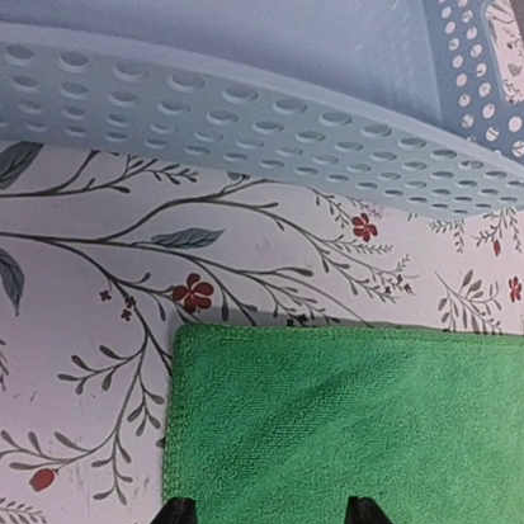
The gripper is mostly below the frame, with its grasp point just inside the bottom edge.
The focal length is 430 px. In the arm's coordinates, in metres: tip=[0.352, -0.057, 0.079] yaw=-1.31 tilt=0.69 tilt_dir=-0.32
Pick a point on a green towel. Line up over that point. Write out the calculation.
Green towel: pixel (500, 449)
Where the gripper would land: (194, 452)
Offset right in the image ≈ 0.190 m
Offset up in the image ≈ -0.027 m
Image right, in the arm's axes = (cos(yaw), sin(yaw)) = (cos(-1.31), sin(-1.31)) = (0.258, -0.966)
Image up, in the arm's axes = (-sin(yaw), cos(yaw)) = (0.966, 0.258)
Move = offset right × image right + offset up × image up = 0.190 × (0.258, -0.966) + (-0.027) × (0.966, 0.258) = (0.023, -0.191) m
New position = tip + move = (0.352, -0.057) + (0.023, -0.191) = (0.375, -0.248) m
Distance to move = √(0.023² + (-0.191)²) = 0.192 m
Already lined up (within 0.02 m)? 0.192 ≥ 0.02, so no
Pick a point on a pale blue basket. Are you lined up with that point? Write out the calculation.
Pale blue basket: pixel (338, 95)
Where the gripper would land: (194, 452)
Offset right in the image ≈ 0.014 m
Offset up in the image ≈ 0.104 m
Image right, in the arm's axes = (cos(yaw), sin(yaw)) = (cos(-1.31), sin(-1.31)) = (0.258, -0.966)
Image up, in the arm's axes = (-sin(yaw), cos(yaw)) = (0.966, 0.258)
Move = offset right × image right + offset up × image up = 0.014 × (0.258, -0.966) + 0.104 × (0.966, 0.258) = (0.104, 0.013) m
New position = tip + move = (0.352, -0.057) + (0.104, 0.013) = (0.456, -0.044) m
Distance to move = √(0.104² + 0.013²) = 0.105 m
Lined up (within 0.02 m)? 0.105 ≥ 0.02, so no
